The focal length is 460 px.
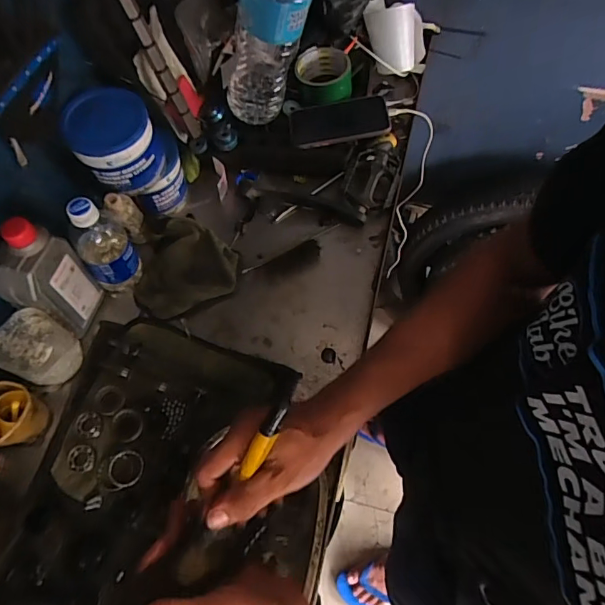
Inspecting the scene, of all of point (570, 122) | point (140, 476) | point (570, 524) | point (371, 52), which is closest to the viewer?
point (570, 524)

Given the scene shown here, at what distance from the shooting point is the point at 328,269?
2.164 feet

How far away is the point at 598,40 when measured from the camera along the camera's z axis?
889mm

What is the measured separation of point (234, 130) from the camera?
71.8 cm

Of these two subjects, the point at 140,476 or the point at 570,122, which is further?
the point at 570,122

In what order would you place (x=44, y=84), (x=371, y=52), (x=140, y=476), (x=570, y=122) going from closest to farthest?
(x=44, y=84) → (x=140, y=476) → (x=371, y=52) → (x=570, y=122)

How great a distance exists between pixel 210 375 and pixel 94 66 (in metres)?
0.41

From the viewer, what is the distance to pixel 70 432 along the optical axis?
22.27 inches

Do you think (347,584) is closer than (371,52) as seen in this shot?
No

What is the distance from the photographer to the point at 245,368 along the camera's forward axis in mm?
604

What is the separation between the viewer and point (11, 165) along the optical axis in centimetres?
50.5

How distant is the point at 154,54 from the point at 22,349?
1.323 feet

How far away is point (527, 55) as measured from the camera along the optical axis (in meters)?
0.90

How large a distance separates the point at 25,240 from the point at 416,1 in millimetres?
729

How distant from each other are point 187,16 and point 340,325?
1.732 feet

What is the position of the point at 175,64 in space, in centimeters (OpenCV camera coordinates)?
(-19.3, -36.6, 68.1)

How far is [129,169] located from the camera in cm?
57.3

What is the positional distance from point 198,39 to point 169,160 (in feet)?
0.78

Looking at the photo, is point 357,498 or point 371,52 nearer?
point 371,52

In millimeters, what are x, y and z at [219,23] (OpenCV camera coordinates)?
(-148, -499, 789)

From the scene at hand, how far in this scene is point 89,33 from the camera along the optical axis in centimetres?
52.5

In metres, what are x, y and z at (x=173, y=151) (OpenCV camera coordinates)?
(-0.189, -0.225, 0.663)

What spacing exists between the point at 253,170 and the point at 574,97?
728mm
